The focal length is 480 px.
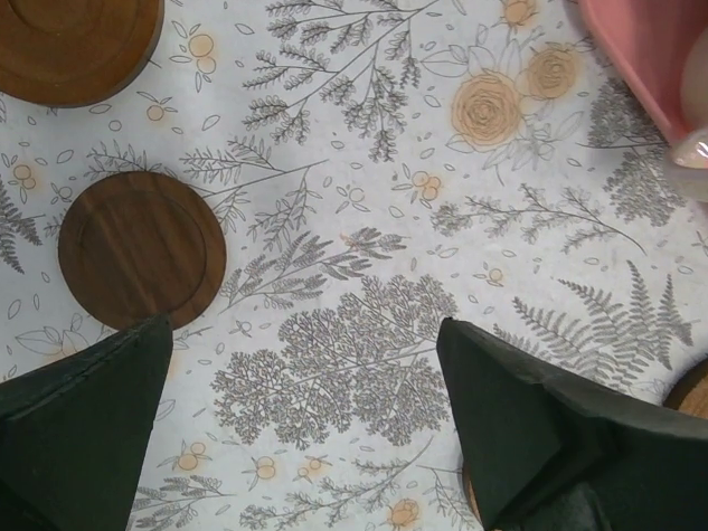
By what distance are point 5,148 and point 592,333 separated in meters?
0.351

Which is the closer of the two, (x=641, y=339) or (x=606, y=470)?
(x=606, y=470)

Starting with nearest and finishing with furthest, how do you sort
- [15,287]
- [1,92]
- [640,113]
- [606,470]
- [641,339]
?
1. [606,470]
2. [1,92]
3. [15,287]
4. [640,113]
5. [641,339]

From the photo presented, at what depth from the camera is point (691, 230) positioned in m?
0.302

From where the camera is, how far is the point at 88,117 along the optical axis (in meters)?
0.242

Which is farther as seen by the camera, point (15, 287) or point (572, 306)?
point (572, 306)

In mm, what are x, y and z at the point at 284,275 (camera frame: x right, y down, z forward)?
(-40, 6, 271)

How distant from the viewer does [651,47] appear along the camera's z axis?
27.7 cm

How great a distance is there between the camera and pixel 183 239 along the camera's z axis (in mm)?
254

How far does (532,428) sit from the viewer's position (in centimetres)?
9.2

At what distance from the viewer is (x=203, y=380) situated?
0.274 meters

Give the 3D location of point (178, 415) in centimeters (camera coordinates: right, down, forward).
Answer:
(-10.4, 8.9, 27.5)

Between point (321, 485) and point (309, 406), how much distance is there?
0.177 feet

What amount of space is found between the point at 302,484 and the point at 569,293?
0.655ft

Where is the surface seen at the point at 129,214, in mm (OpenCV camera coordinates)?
(-120, -28, 247)

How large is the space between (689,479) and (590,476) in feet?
0.065

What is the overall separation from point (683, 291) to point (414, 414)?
18.0 centimetres

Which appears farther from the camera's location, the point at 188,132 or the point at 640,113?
the point at 640,113

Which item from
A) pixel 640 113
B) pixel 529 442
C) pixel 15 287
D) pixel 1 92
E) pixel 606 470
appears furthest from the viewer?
pixel 640 113

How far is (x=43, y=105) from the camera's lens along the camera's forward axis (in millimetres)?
230

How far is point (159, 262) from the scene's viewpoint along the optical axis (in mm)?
254

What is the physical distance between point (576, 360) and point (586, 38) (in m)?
0.185

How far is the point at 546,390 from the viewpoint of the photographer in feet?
0.294
